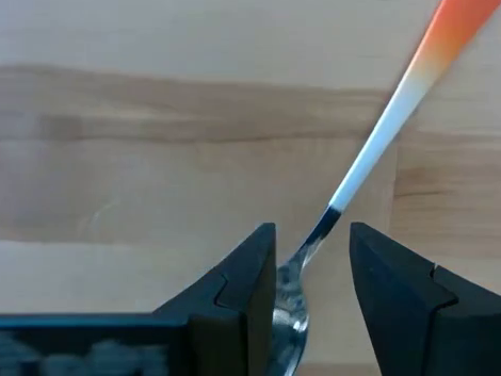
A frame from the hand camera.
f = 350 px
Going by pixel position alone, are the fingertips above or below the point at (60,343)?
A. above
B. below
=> A.
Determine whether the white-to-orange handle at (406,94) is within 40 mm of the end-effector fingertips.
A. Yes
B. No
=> B.
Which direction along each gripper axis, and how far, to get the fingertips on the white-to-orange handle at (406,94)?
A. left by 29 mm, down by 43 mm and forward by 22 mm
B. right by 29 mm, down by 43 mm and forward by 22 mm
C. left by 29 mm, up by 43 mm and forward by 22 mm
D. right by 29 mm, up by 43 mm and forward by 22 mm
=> D.
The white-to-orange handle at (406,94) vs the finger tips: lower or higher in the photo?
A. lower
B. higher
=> B.
